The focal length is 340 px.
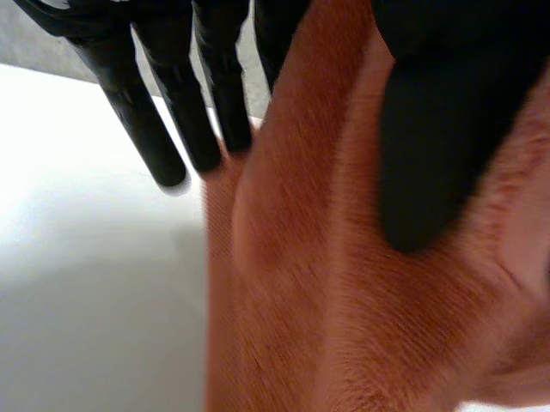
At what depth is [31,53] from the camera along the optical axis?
21.72 inches

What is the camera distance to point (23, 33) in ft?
1.760
